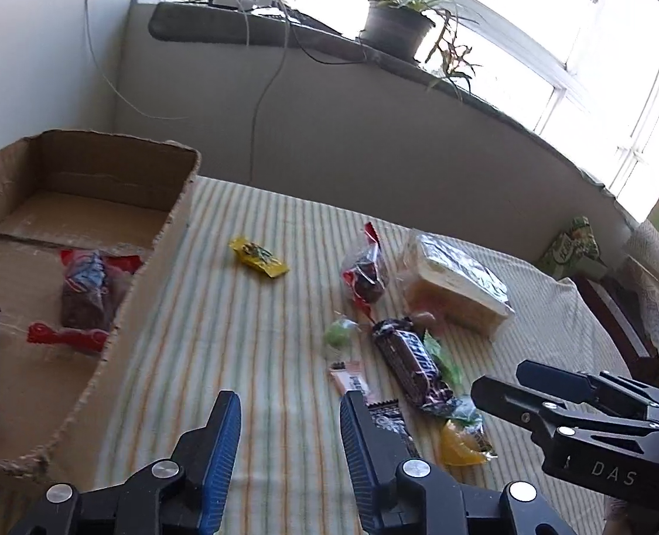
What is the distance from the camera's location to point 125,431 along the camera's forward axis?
0.459ft

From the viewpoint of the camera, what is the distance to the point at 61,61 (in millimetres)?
332

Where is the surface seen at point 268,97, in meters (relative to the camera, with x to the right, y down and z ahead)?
(-0.107, -0.326, 0.626)

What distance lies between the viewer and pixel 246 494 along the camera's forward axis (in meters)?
0.14

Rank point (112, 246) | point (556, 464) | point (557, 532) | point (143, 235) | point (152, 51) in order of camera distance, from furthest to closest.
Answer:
point (152, 51), point (143, 235), point (112, 246), point (556, 464), point (557, 532)

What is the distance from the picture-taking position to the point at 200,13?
0.51 metres

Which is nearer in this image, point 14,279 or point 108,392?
point 108,392

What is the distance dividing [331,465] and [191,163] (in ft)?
0.78

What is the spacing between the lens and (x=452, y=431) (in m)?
0.20

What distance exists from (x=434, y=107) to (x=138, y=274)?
27.83 inches

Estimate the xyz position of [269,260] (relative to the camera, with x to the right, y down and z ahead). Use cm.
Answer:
(-4.7, -0.6, 27.8)

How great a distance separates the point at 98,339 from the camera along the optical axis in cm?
15.3

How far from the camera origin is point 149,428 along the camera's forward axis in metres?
0.15

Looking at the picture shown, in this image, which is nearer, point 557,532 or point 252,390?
point 557,532

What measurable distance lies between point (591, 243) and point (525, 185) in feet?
0.92

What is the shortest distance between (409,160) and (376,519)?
761 mm

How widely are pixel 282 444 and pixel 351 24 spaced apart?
1.49 m

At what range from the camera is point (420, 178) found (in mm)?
777

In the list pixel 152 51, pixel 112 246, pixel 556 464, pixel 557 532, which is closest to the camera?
pixel 557 532

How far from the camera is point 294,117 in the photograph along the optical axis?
65.9cm

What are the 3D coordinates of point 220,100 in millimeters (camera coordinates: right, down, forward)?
(-197, -323, 615)

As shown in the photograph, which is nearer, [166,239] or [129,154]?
[166,239]

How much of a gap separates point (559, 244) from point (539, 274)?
1.929 ft
